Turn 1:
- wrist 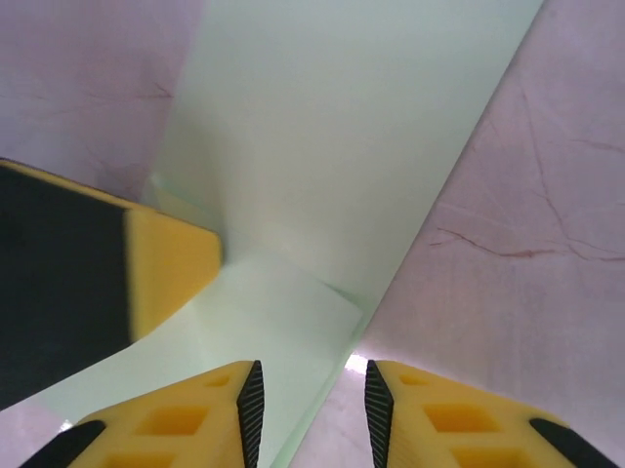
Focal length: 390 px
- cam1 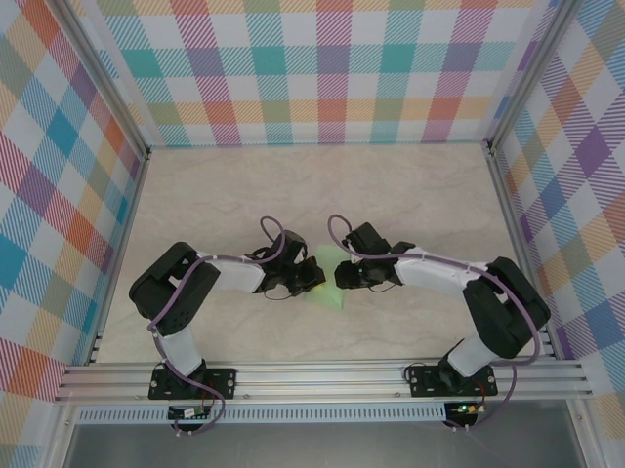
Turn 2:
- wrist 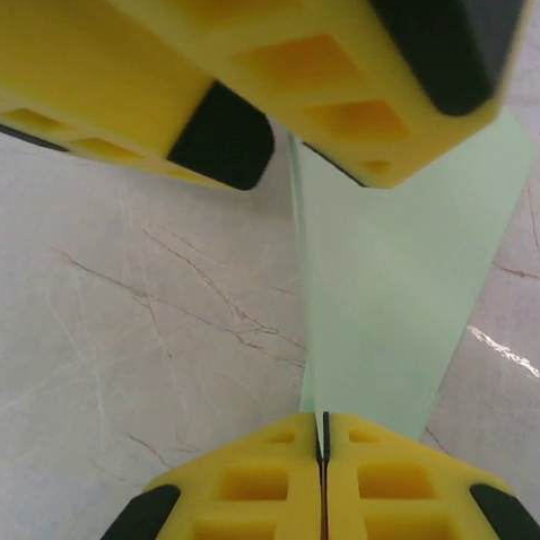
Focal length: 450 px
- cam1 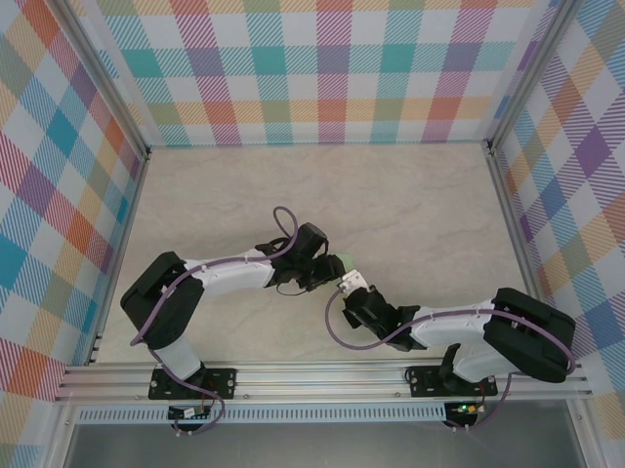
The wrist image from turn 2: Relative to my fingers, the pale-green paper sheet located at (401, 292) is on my right.
